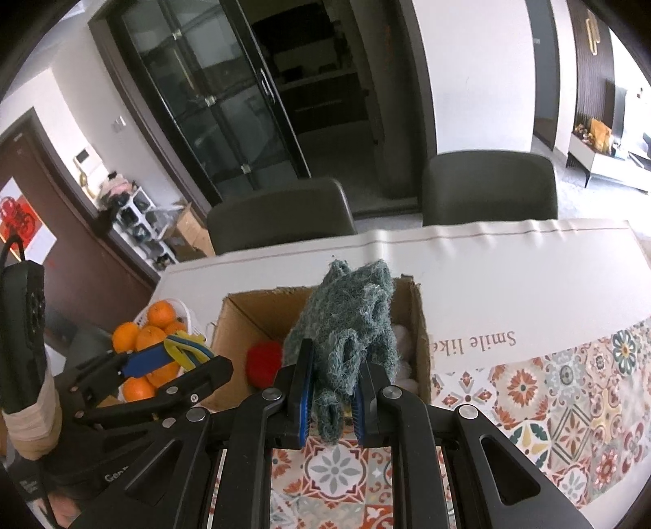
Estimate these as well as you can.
The distance from the camera to point x=501, y=269 is 380 millimetres.
The estimated depth of point x=330, y=172 from the camera is 2081 millimetres.
Point x=283, y=193 appears at a camera distance of 511 millimetres.
The distance between the lens and point x=509, y=430 is 232 millimetres.
The direct distance between point x=330, y=172 and point x=348, y=134 works out to 850 millimetres.
The depth of point x=128, y=346 is 401 millimetres.
In this photo, of point x=373, y=108 and point x=348, y=134, the more distant one is point x=348, y=134.
